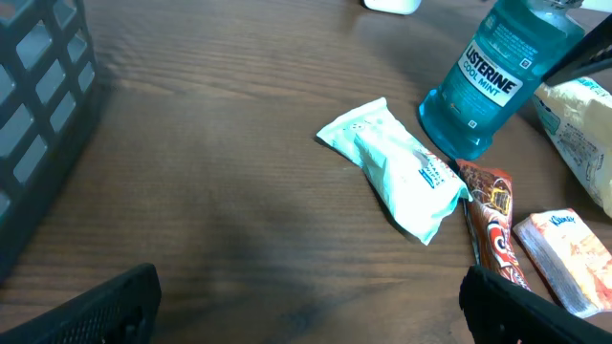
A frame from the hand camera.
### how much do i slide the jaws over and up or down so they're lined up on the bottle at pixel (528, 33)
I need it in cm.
14.8 to the right, 6.5 up

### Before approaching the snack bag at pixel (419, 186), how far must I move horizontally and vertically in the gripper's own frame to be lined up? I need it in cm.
8.3 to the right, 3.8 down

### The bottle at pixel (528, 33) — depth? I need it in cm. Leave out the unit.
20.6

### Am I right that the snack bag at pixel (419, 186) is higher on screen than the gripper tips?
yes

